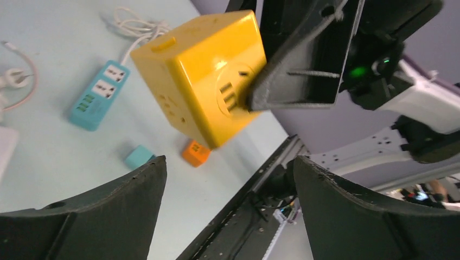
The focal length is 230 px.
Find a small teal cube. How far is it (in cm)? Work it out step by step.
Location: (141, 155)
Endpoints: (129, 167), (148, 150)
Size in the image = sqrt((148 - 129)^2 + (167 - 150)^2) = 25 px
Actual size: about 4.5 cm
Distance from the camera = focal length * actual size / size in the image = 230 * 4.5 / 25 = 41.4 cm
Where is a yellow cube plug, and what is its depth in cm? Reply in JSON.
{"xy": [200, 63], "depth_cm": 11.0}
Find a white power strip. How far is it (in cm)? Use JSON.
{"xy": [8, 134], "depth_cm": 32.2}
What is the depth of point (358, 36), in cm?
24.7
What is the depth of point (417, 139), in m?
0.415
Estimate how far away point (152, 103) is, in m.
0.541
